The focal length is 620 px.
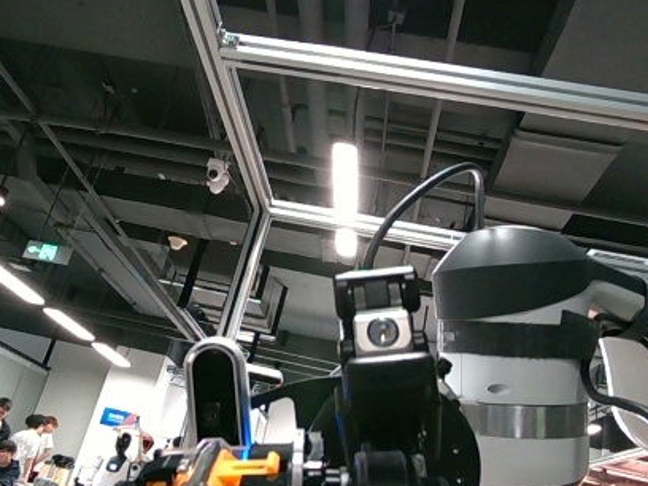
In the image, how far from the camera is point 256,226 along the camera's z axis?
155.1 centimetres

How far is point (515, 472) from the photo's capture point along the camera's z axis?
0.320 m

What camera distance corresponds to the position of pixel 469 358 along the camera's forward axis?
13.70 inches

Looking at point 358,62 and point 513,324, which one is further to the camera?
point 358,62

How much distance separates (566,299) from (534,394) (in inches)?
2.28

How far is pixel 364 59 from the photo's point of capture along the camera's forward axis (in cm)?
97.8

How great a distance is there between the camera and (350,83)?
3.305 ft

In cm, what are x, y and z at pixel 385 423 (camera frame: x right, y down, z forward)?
(1.8, 5.2, 17.7)

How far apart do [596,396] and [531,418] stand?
55 mm

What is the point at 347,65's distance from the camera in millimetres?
977

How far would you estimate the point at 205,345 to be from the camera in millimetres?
220

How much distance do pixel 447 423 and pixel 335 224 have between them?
1287 millimetres

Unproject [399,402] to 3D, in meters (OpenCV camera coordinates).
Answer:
(0.022, 0.046, 0.175)

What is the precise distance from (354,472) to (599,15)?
113.41 inches

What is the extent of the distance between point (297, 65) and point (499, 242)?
0.708 metres

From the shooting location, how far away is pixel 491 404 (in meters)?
0.333

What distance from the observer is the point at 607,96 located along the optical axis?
38.32 inches

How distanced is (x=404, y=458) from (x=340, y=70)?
2.955 ft

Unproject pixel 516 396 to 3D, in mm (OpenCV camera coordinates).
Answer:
(105, 84, 332)
